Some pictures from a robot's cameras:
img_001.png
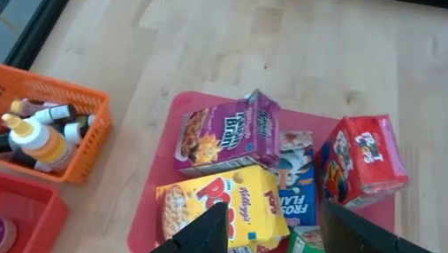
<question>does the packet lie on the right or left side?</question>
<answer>Right</answer>
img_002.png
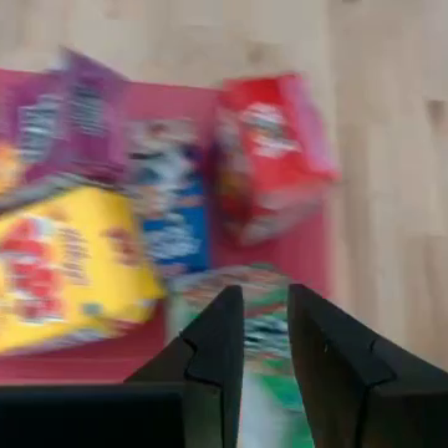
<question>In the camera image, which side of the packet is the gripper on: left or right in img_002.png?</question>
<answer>Right</answer>
